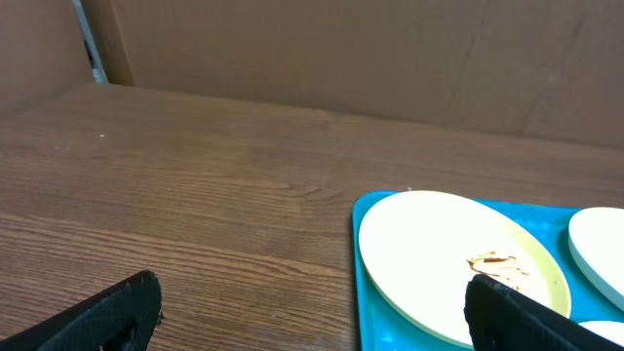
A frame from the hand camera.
[request] What is the projected distance from the fingertips to the yellow plate at (430, 232) along the approach direction?
A. 21.0 centimeters B. 38.1 centimeters
[reply] A. 21.0 centimeters
[request] Estimate the left/right move needed to align the gripper with the tray at (388, 334).
A. left 6.1 centimeters B. right 6.1 centimeters
[reply] B. right 6.1 centimeters
[request] side-to-side offset of the yellow plate at (430, 232) from fingertips
A. right 12.7 centimeters B. left 12.7 centimeters
[reply] A. right 12.7 centimeters
